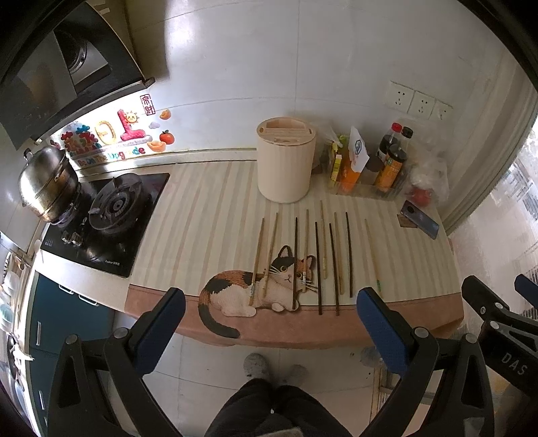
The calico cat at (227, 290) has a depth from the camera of 14.6 inches.
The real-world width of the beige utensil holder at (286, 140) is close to 4.5 inches.
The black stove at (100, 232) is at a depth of 17.0 inches.
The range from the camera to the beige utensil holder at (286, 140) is 13.9 inches.
